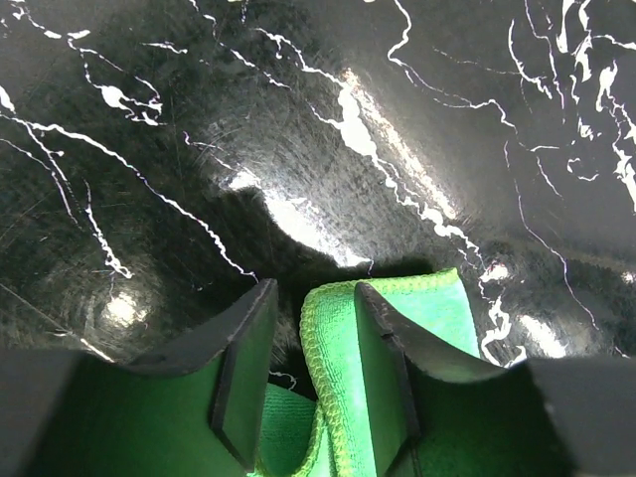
the depth at the spot at 471,387? Report lengths in centimetres. Digits only. 4
Give the depth of the spot at 129,258 relative to the camera. Report lengths in centimetres. Digits only. 13
Straight-line distance, the spot at 93,331 to the spot at 559,130? Report lengths in centimetres. Digits only. 22
How do the spot at 559,130 and the spot at 252,125 compare, which is closer to the camera? spot at 252,125
Checking: how far is the spot at 129,258 from the spot at 252,125? Report lengths in centimetres. Digits only. 6
From the camera, how far is the spot at 298,34? Report lengths in centimetres. Digits only. 14
Measure the straight-line distance from the spot at 298,34 to the spot at 282,115. Report lengths in centimetres. Digits only. 3
